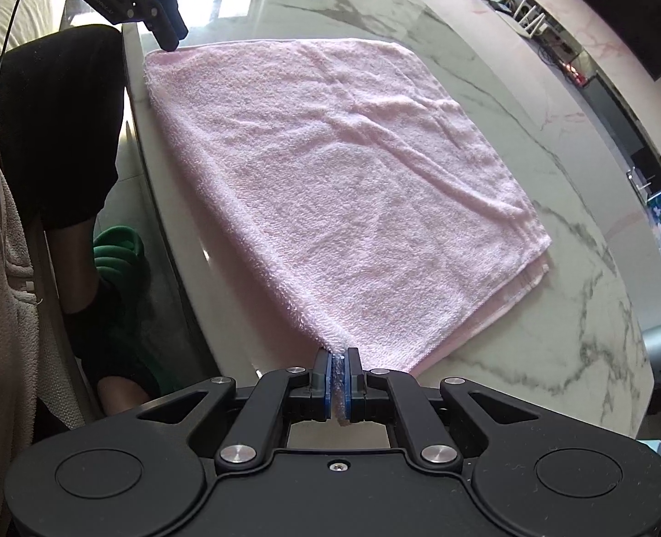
From the viewpoint, the spot at pixel <374, 37> is farther than the spot at pixel <165, 148> by approximately 7 inches.
The range from the camera to the spot at pixel <430, 98> is 14 inches.
Looking through the camera, the spot at pixel <620, 166> is about 40 inches away.
